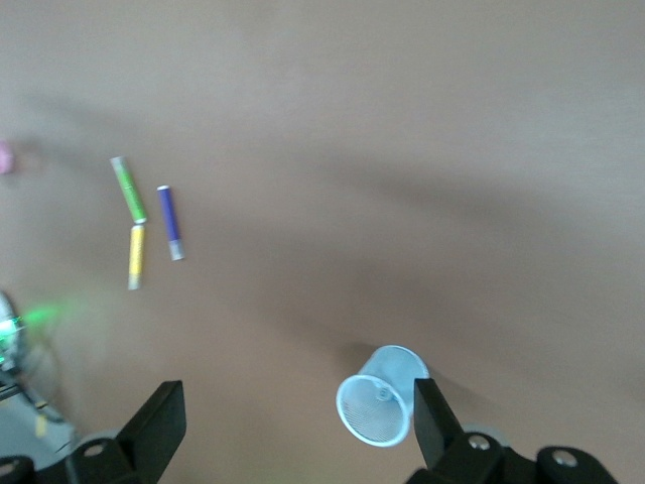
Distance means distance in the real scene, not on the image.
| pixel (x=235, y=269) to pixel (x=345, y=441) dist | 32cm |
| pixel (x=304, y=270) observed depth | 59cm |
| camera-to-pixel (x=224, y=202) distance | 64cm |
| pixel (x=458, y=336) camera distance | 50cm |
